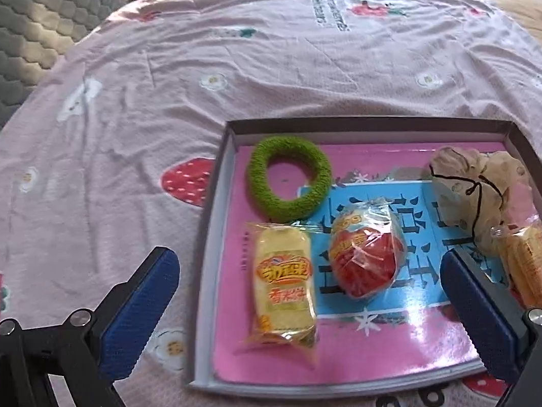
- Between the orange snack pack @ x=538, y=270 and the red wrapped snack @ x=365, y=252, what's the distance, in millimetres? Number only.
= 138
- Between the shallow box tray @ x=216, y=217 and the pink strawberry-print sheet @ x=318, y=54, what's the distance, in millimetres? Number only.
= 272
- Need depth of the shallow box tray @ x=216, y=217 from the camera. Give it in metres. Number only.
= 0.233
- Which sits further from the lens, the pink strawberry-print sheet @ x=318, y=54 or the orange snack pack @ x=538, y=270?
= pink strawberry-print sheet
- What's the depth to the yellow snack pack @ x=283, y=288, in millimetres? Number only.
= 185
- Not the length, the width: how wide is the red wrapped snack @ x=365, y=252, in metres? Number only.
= 0.048
